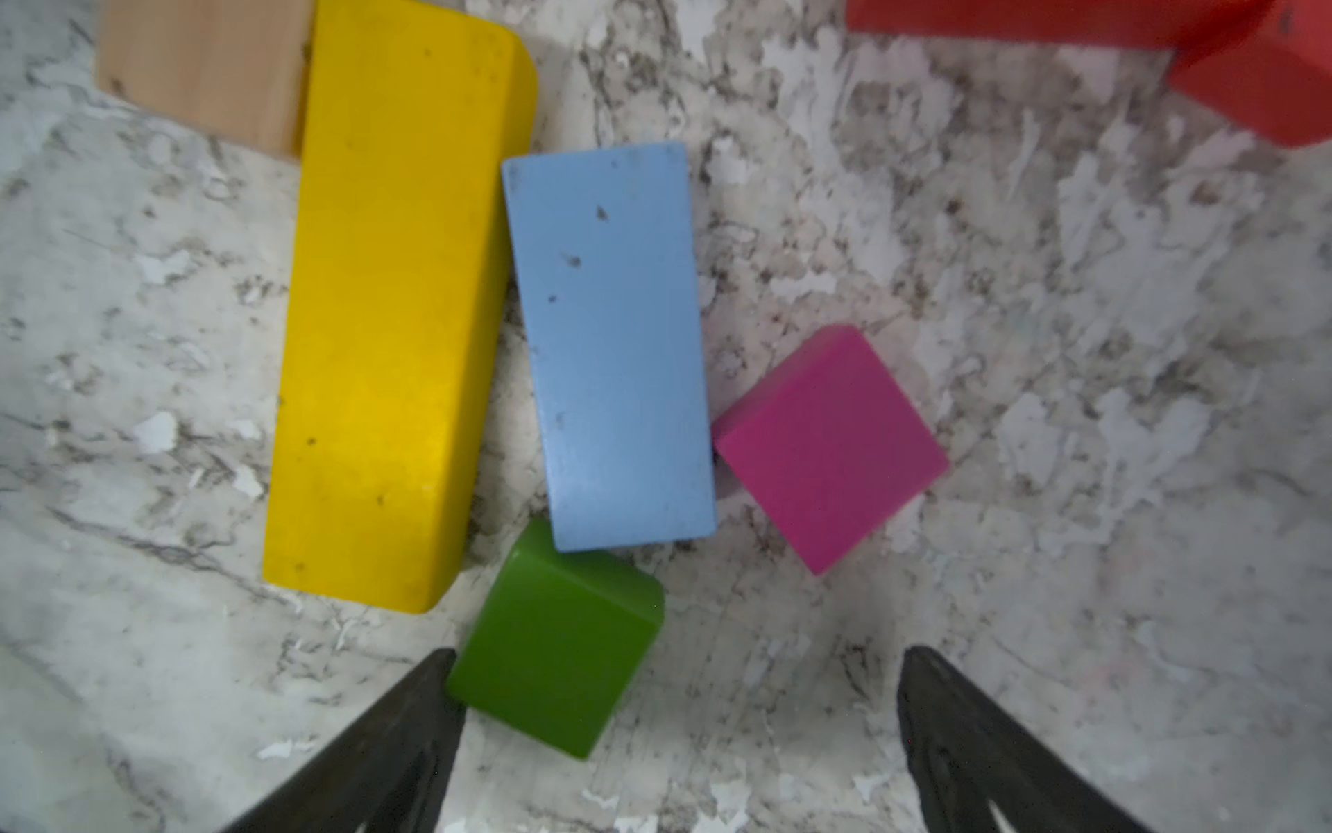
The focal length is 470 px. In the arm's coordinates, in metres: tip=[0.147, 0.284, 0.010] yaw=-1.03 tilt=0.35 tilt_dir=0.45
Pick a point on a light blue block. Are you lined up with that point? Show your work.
Light blue block: pixel (599, 206)
Where the gripper would land: (671, 661)
Error right in the image ≈ -0.012 m
Error up in the image ≈ 0.083 m
Image right, in the arm's axes = (cos(yaw), sin(yaw)) = (cos(-1.03), sin(-1.03)) = (0.515, -0.857)
Image up, in the arm's axes = (-sin(yaw), cos(yaw)) = (0.857, 0.515)
Move = error right · image right + error up · image up = -0.012 · (0.515, -0.857) + 0.083 · (0.857, 0.515) = (0.065, 0.053) m
Target = tip + move = (0.147, 0.284) + (0.065, 0.053) = (0.212, 0.337) m
Distance to move = √(0.065² + 0.053²) = 0.084 m
Lined up (within 0.02 m)? 0.084 ≥ 0.02, so no
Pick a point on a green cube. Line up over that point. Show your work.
Green cube: pixel (571, 620)
Where the gripper would land: (671, 661)
Error right in the image ≈ -0.018 m
Error up in the image ≈ 0.018 m
Image right, in the arm's axes = (cos(yaw), sin(yaw)) = (cos(-1.03), sin(-1.03)) = (0.515, -0.857)
Image up, in the arm's axes = (-sin(yaw), cos(yaw)) = (0.857, 0.515)
Move = error right · image right + error up · image up = -0.018 · (0.515, -0.857) + 0.018 · (0.857, 0.515) = (0.006, 0.025) m
Target = tip + move = (0.147, 0.284) + (0.006, 0.025) = (0.153, 0.309) m
Distance to move = √(0.006² + 0.025²) = 0.026 m
Lined up to begin with (within 0.02 m)? 0.026 ≥ 0.02, so no
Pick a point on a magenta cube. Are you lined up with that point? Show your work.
Magenta cube: pixel (830, 449)
Where the gripper would land: (671, 661)
Error right in the image ≈ 0.026 m
Error up in the image ≈ 0.046 m
Image right, in the arm's axes = (cos(yaw), sin(yaw)) = (cos(-1.03), sin(-1.03)) = (0.515, -0.857)
Image up, in the arm's axes = (-sin(yaw), cos(yaw)) = (0.857, 0.515)
Move = error right · image right + error up · image up = 0.026 · (0.515, -0.857) + 0.046 · (0.857, 0.515) = (0.053, 0.001) m
Target = tip + move = (0.147, 0.284) + (0.053, 0.001) = (0.200, 0.285) m
Distance to move = √(0.053² + 0.001²) = 0.053 m
Lined up (within 0.02 m)? 0.053 ≥ 0.02, so no
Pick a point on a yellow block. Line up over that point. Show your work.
Yellow block: pixel (423, 79)
Where the gripper would land: (671, 661)
Error right in the image ≈ -0.039 m
Error up in the image ≈ 0.100 m
Image right, in the arm's axes = (cos(yaw), sin(yaw)) = (cos(-1.03), sin(-1.03)) = (0.515, -0.857)
Image up, in the arm's axes = (-sin(yaw), cos(yaw)) = (0.857, 0.515)
Move = error right · image right + error up · image up = -0.039 · (0.515, -0.857) + 0.100 · (0.857, 0.515) = (0.066, 0.085) m
Target = tip + move = (0.147, 0.284) + (0.066, 0.085) = (0.213, 0.369) m
Distance to move = √(0.066² + 0.085²) = 0.108 m
Lined up to begin with (within 0.02 m)? 0.108 ≥ 0.02, so no
